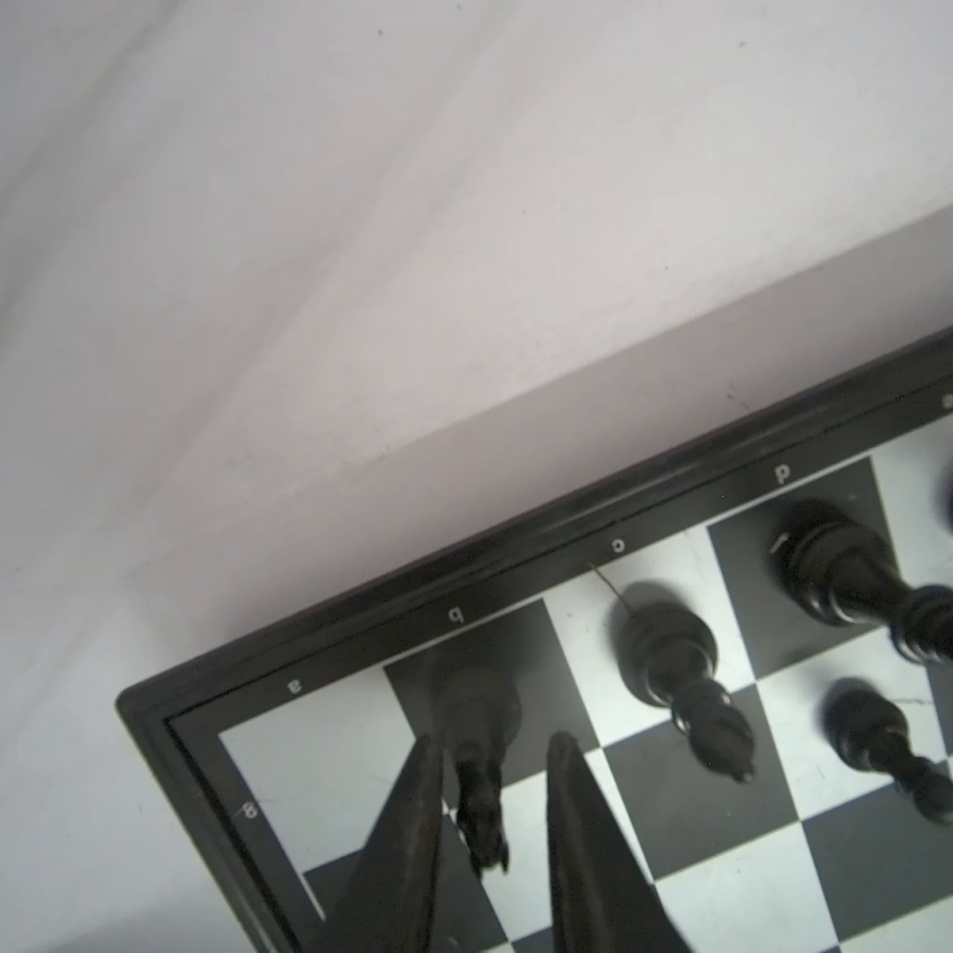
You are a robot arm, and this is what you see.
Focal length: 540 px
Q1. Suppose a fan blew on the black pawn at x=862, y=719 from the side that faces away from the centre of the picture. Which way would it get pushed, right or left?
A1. Left.

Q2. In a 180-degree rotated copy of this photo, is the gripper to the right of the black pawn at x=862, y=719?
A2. Yes.

